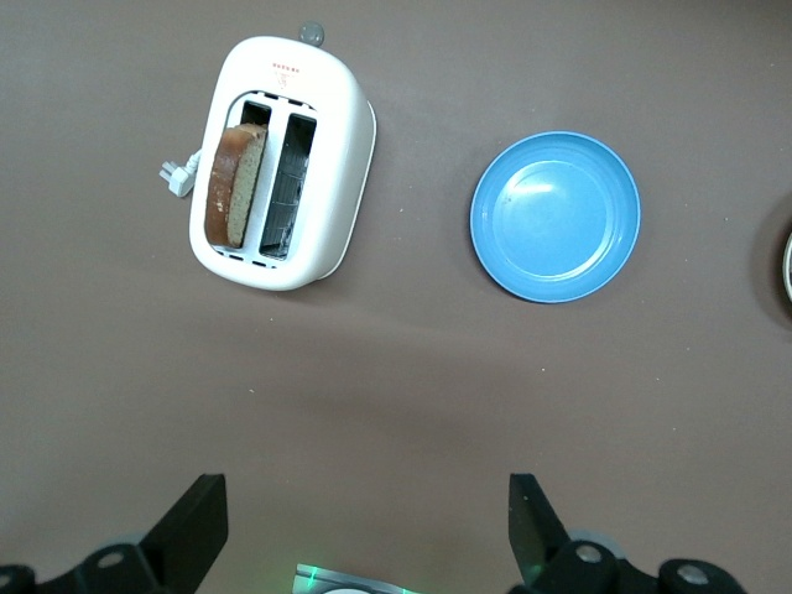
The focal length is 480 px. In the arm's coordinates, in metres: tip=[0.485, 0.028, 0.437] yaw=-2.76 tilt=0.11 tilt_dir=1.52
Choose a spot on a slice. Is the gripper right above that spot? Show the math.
Slice: at (240, 149)
Going straight down, the gripper lands at: (408, 284)
Gap right in the picture: about -0.126 m
Gap up in the picture: about 0.143 m
Picture right, in the arm's axes = (cos(yaw), sin(yaw)) = (cos(-2.76), sin(-2.76)) = (-0.928, -0.372)
Picture up, in the arm's axes = (-sin(yaw), cos(yaw)) = (0.372, -0.928)
Move = gap right * picture right + gap up * picture up = -0.126 * (-0.928, -0.372) + 0.143 * (0.372, -0.928) = (0.170, -0.086) m
New position = tip + move = (0.485, 0.028) + (0.170, -0.086) = (0.655, -0.058) m
Distance to move = sqrt(0.170^2 + (-0.086)^2) = 0.191 m
Lined up (within 0.02 m)? 0.191 >= 0.02, so no
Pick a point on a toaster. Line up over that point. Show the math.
Toaster: at (285, 86)
Going straight down, the gripper lands at: (408, 284)
Gap right in the picture: about -0.099 m
Gap up in the picture: about 0.200 m
Picture right, in the arm's axes = (cos(yaw), sin(yaw)) = (cos(-2.76), sin(-2.76)) = (-0.928, -0.372)
Picture up, in the arm's axes = (-sin(yaw), cos(yaw)) = (0.372, -0.928)
Move = gap right * picture right + gap up * picture up = -0.099 * (-0.928, -0.372) + 0.200 * (0.372, -0.928) = (0.166, -0.149) m
New position = tip + move = (0.485, 0.028) + (0.166, -0.149) = (0.651, -0.121) m
Distance to move = sqrt(0.166^2 + (-0.149)^2) = 0.223 m
Lined up before the move (within 0.02 m)? 0.223 >= 0.02, so no
